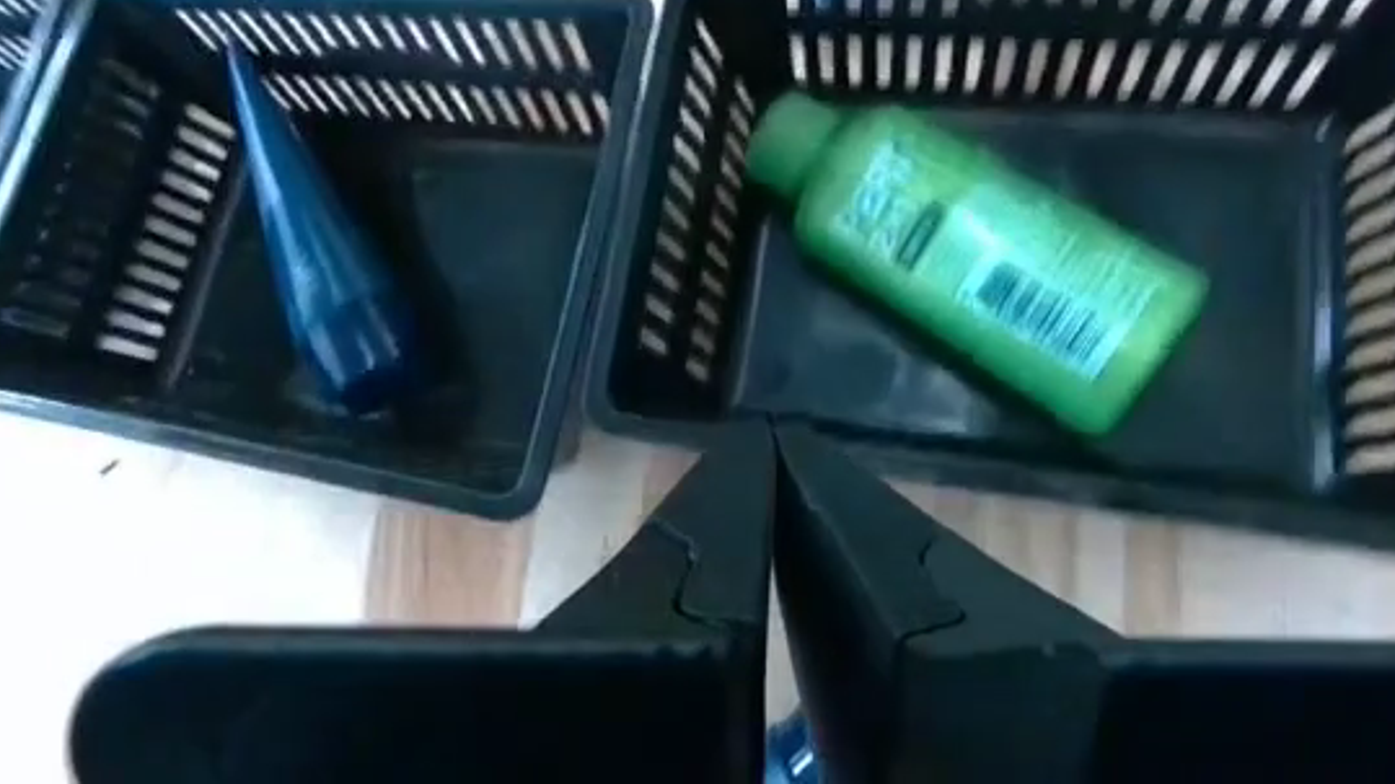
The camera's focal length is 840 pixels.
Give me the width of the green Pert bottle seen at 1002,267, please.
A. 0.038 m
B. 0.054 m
A
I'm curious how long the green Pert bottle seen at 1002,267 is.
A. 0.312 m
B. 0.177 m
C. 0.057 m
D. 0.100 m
D
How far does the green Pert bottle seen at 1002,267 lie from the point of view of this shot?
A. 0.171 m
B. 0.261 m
A
